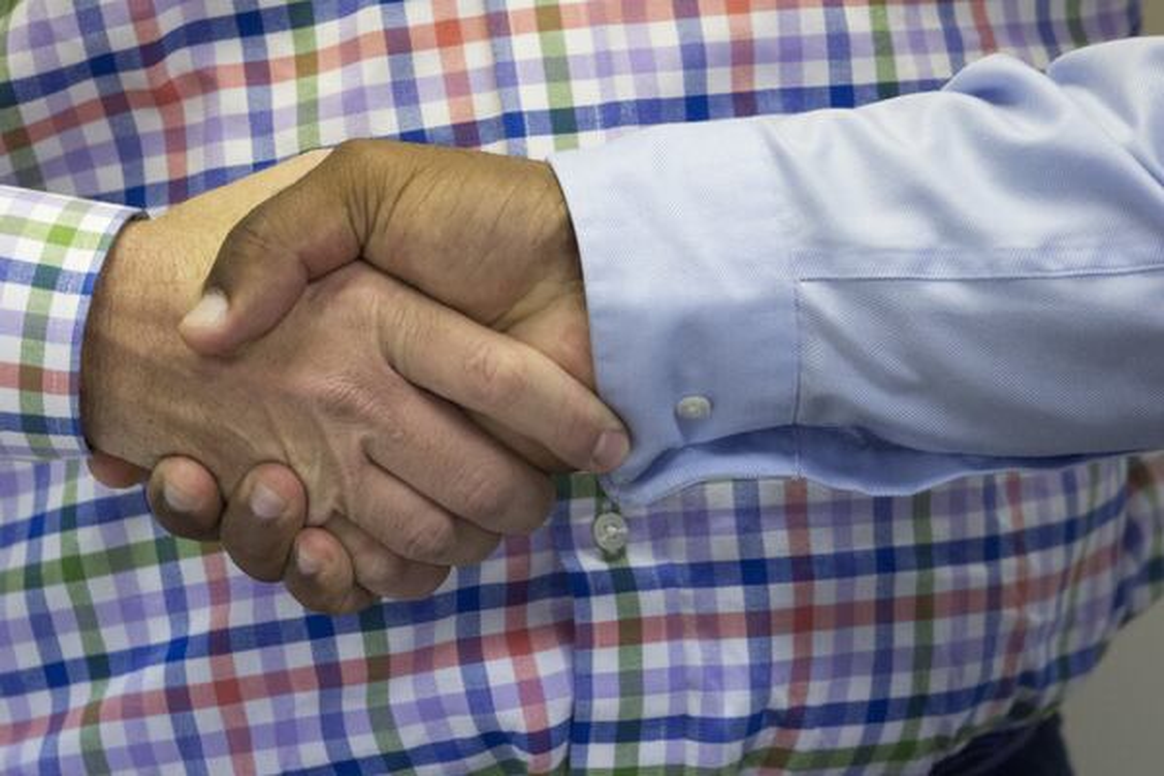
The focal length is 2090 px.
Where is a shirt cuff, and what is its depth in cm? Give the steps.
Location: (683, 290)
Edges: (672, 127), (676, 484)
Apparent size = sqrt((676 - 672)^2 + (484 - 127)^2) = 357 px
Real size ≈ 11.3 cm
Depth = focal length * real size / apparent size = 2090 * 11.3 / 357 = 66.2 cm
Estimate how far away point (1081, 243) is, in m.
0.65
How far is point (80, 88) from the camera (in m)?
0.76
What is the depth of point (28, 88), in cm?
75.4
